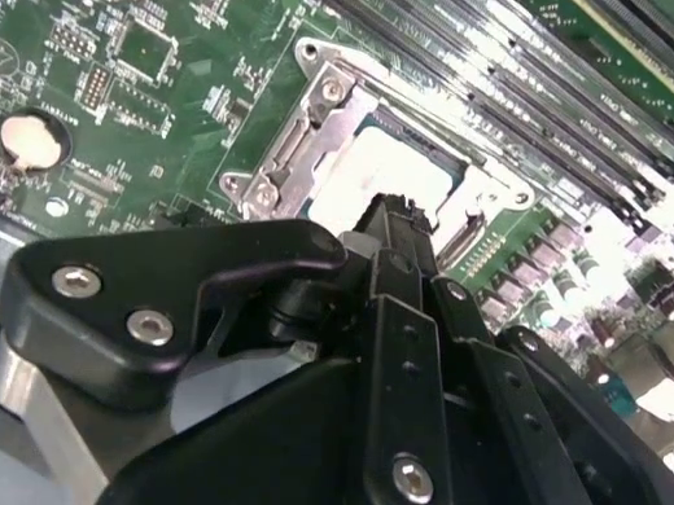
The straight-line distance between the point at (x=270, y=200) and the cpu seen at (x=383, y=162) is 4.4 centimetres.
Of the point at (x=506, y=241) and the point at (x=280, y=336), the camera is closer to the point at (x=280, y=336).
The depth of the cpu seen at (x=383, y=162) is 18.0 centimetres.
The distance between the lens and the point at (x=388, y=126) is 17.5 centimetres.
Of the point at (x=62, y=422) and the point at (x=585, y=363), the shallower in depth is the point at (x=62, y=422).
